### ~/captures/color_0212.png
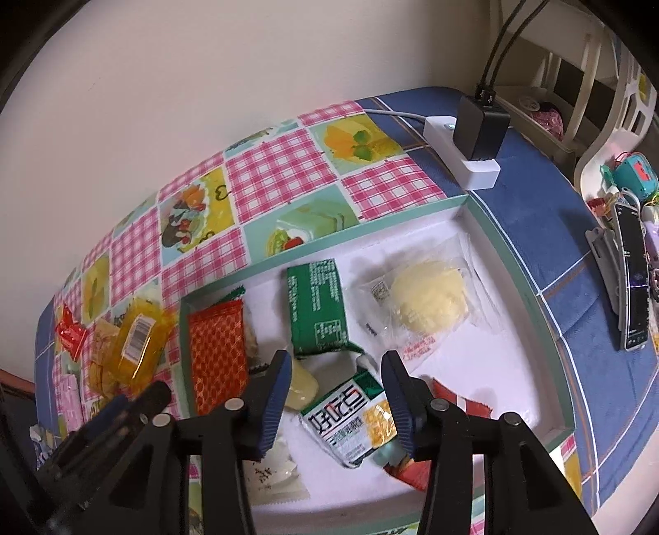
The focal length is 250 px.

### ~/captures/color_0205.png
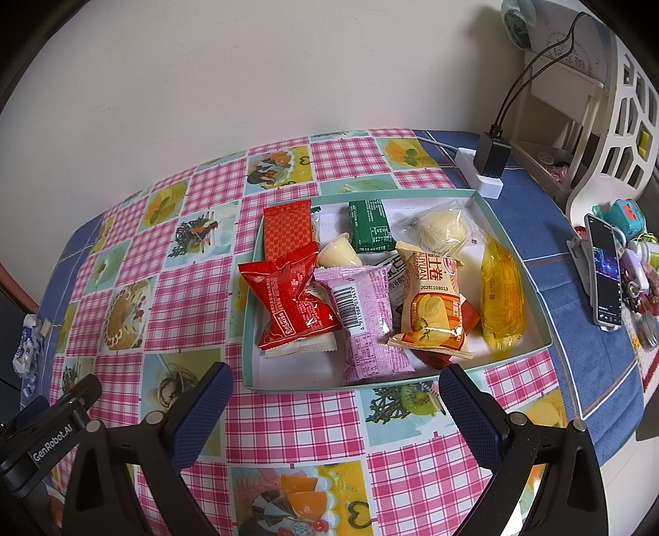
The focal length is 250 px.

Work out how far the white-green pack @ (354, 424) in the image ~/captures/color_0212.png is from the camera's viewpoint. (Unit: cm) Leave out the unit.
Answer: 15.0
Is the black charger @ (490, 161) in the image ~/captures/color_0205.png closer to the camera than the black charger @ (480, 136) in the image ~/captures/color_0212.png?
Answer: no
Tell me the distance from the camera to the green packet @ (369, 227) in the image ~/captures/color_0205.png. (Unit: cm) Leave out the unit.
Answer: 27.4
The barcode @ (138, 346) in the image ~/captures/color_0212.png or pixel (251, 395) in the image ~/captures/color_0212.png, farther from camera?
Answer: barcode @ (138, 346) in the image ~/captures/color_0212.png
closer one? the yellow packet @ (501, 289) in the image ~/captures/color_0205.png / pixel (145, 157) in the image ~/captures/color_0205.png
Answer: yellow packet @ (501, 289) in the image ~/captures/color_0205.png
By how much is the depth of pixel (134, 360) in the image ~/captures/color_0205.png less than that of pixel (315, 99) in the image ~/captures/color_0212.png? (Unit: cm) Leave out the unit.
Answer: 7.5
